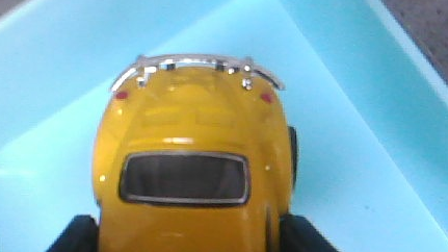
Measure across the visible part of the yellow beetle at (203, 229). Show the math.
True size ≈ 3.6 cm
Opposite edges: (100, 229), (278, 229)
Size in pixels = 278 − 100 = 178 px
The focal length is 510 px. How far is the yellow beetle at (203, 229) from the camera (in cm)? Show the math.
Distance from the camera = focal length × true size ÷ size in pixels = 510 × 3.6 ÷ 178 = 10.3 cm
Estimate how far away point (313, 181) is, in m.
0.276
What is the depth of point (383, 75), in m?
0.220
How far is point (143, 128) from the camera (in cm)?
10.6
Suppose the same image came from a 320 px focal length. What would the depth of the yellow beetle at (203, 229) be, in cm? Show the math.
Distance from the camera = focal length × true size ÷ size in pixels = 320 × 3.6 ÷ 178 = 6.5 cm
